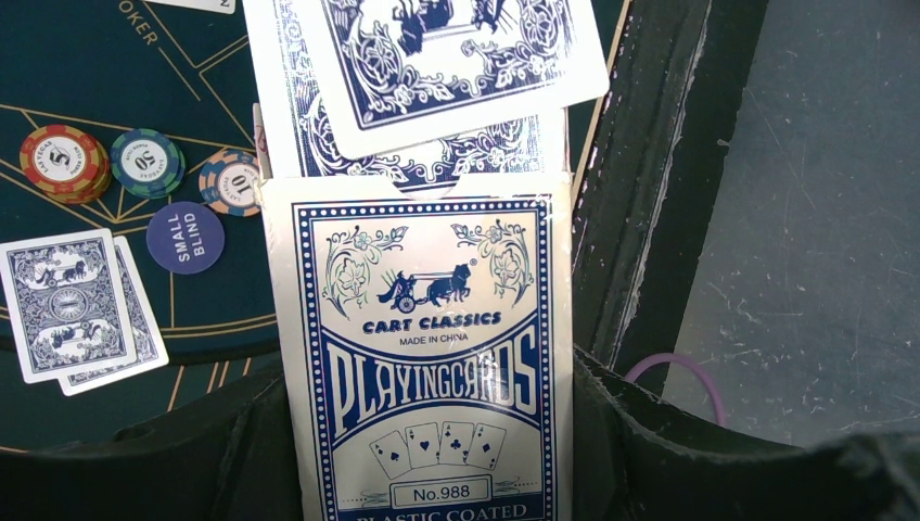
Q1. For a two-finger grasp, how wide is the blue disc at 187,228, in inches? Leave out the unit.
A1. 1.9

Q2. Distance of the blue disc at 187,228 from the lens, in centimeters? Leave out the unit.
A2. 30.1

